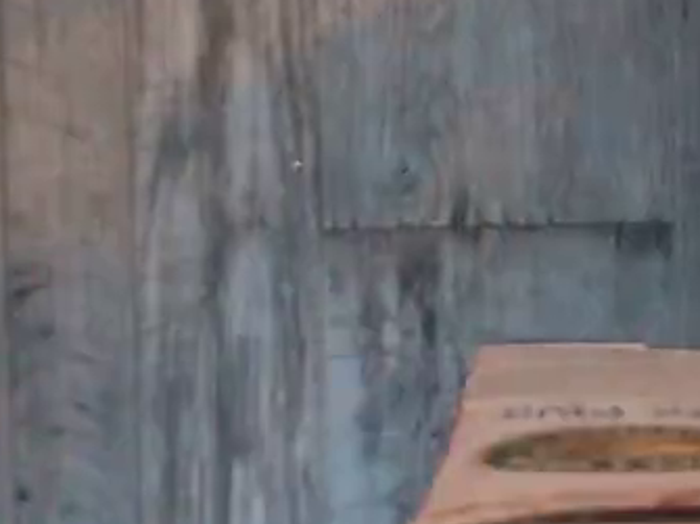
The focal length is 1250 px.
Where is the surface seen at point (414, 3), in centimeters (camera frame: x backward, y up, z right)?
(-46.8, 9.6, 2.4)

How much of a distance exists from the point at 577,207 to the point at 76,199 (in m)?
0.19

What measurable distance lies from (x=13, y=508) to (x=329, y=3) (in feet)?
0.73

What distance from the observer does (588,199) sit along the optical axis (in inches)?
18.35

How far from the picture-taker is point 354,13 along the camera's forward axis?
470 mm

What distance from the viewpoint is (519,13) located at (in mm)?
466

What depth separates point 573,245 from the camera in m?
0.47

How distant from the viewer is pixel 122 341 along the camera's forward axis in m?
0.48

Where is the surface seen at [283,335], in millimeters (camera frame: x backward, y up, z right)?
(-476, -27, -25)

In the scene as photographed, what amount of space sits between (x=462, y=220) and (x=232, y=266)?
88mm

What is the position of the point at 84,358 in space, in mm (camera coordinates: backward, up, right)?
(-483, -36, -99)

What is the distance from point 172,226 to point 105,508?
109 mm

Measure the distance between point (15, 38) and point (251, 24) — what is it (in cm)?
8.7

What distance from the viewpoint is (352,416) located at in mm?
475

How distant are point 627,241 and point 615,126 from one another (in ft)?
0.14

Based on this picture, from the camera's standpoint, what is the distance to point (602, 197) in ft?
1.53

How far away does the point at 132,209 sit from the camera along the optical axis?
479 mm

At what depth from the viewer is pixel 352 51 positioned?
0.47 meters
